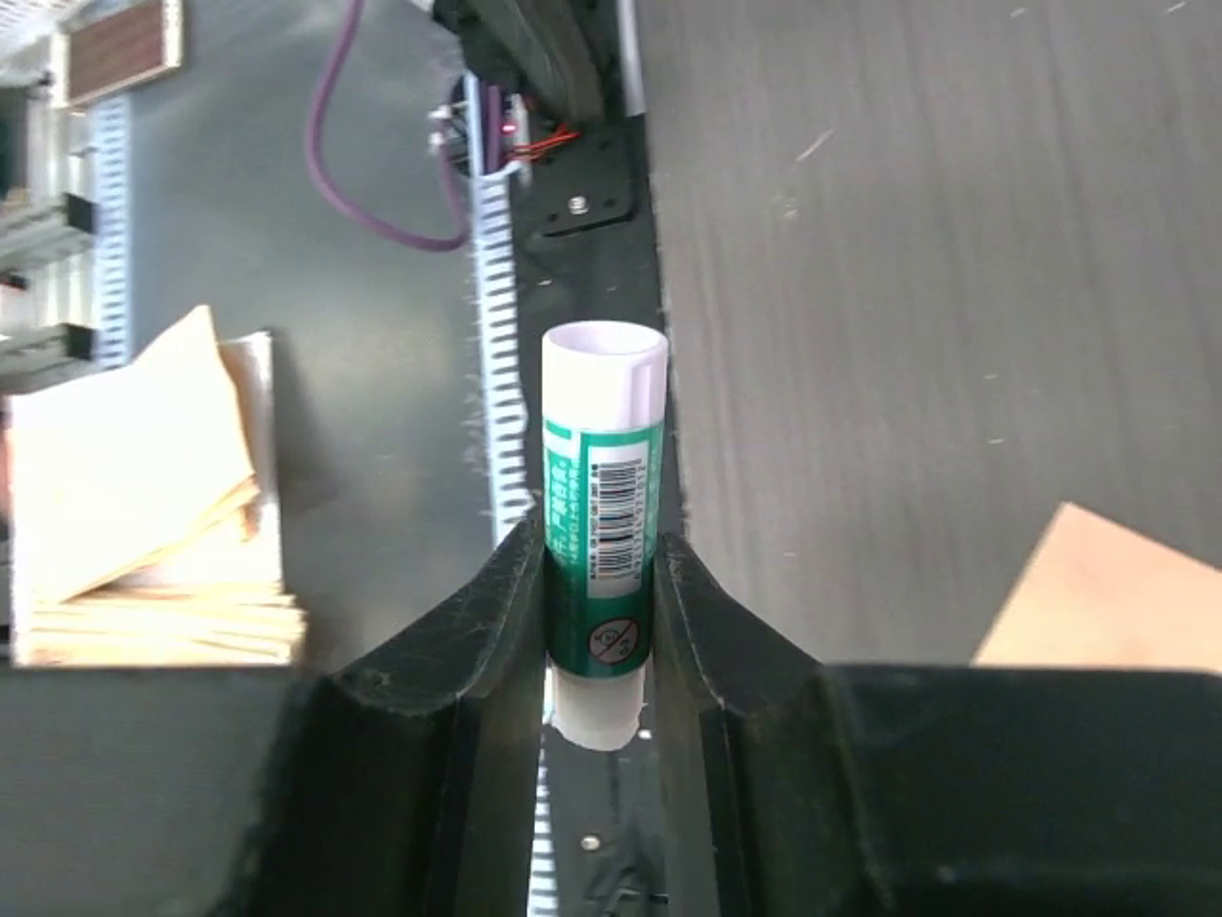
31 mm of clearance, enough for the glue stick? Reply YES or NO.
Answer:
YES
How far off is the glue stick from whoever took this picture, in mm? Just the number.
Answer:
109
